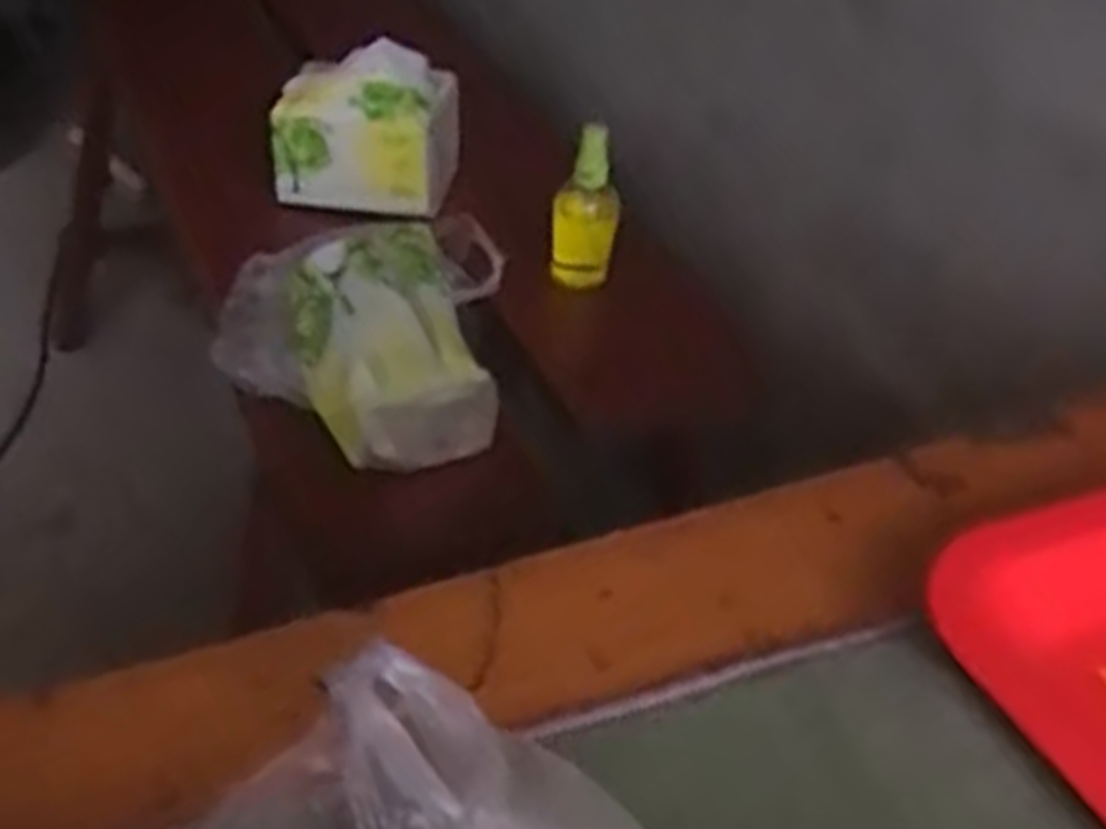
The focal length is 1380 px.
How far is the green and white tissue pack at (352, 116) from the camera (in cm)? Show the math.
Edges: (268, 127), (459, 127)
Real span ≈ 15.0 cm
Apparent span = 459 - 268 = 191 px
Depth = focal length · real span / apparent span = 1380 · 15.0 / 191 = 108.4 cm
